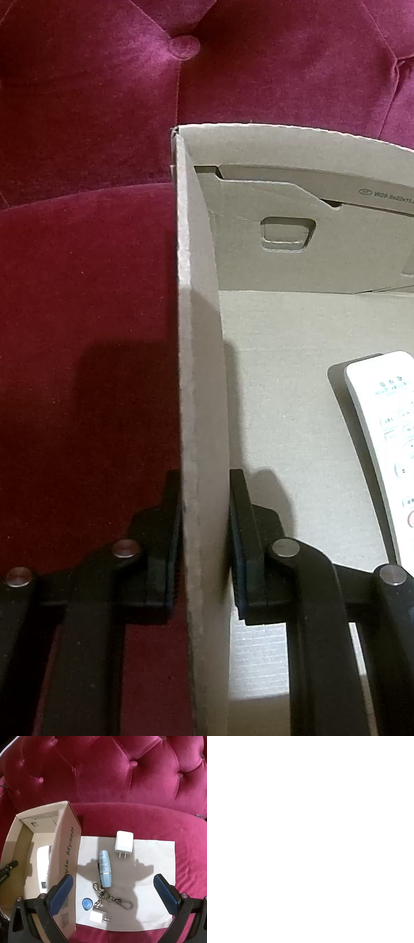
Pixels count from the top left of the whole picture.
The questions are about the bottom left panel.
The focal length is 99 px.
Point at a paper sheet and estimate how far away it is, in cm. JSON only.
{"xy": [155, 850], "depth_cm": 24.7}
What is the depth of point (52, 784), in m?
0.27
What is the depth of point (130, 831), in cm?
27.9
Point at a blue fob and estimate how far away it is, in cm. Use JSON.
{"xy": [87, 903], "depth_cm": 20.5}
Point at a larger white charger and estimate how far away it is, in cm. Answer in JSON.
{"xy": [124, 841], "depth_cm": 23.6}
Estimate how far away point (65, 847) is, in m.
0.18
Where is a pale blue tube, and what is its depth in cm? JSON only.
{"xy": [105, 868], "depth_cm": 21.7}
